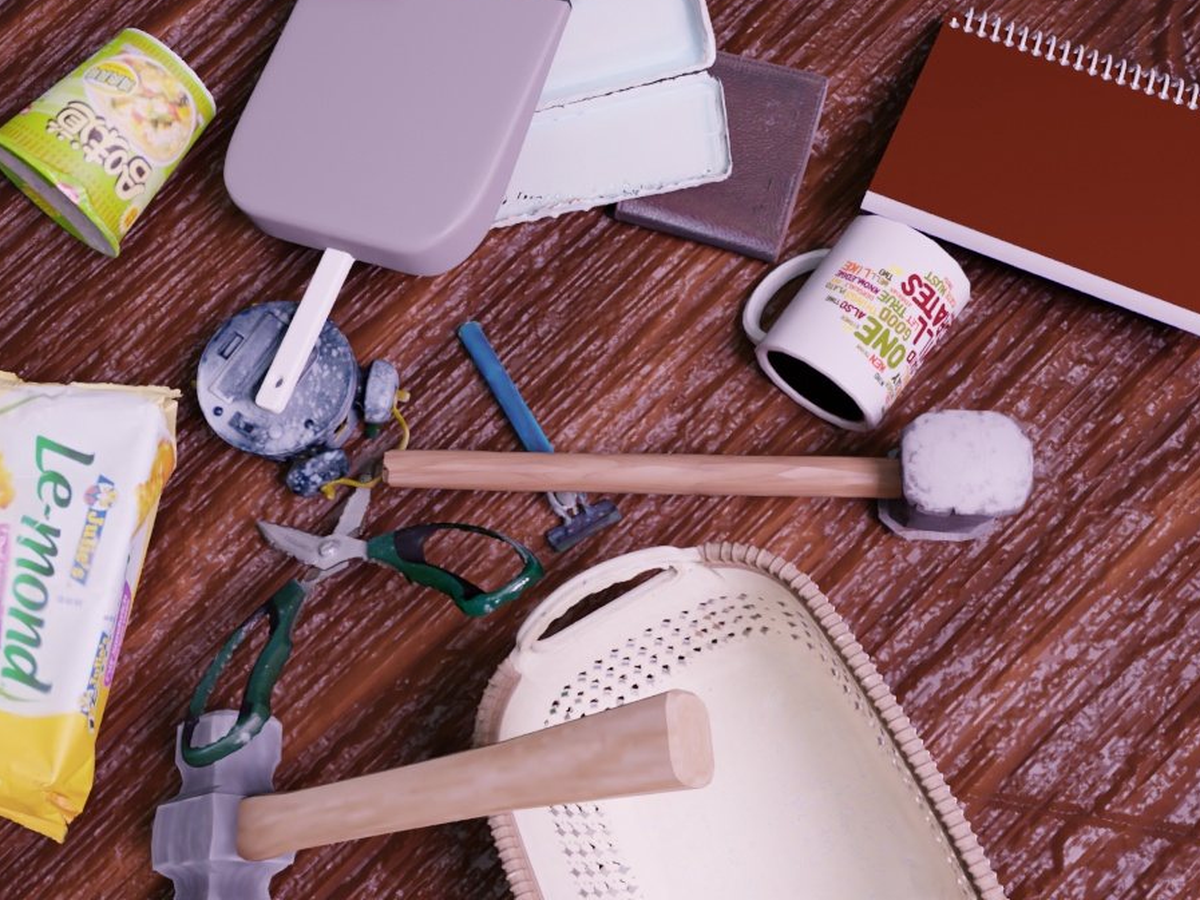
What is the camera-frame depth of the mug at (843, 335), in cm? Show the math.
Edges: (917, 230), (790, 398)
Physical span across the line of sight ~ 11.4 cm
Span in pixels = sqrt((917 - 790)**2 + (398 - 230)**2) = 211 px
Focal length ~ 1230 px
Distance from the camera = focal length * physical span / span in pixels = 1230 * 11.4 / 211 = 66.5 cm
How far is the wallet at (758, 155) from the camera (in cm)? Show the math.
Edges: (744, 57), (694, 241)
Physical span across the line of sight ~ 11.1 cm
Span in pixels = sqrt((744 - 694)**2 + (241 - 57)**2) = 191 px
Distance from the camera = focal length * physical span / span in pixels = 1230 * 11.1 / 191 = 71.5 cm
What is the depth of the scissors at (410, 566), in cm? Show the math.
Edges: (180, 753), (537, 558)
Physical span across the line of sight ~ 20.4 cm
Span in pixels = sqrt((537 - 180)**2 + (753 - 558)**2) = 407 px
Distance from the camera = focal length * physical span / span in pixels = 1230 * 20.4 / 407 = 61.7 cm
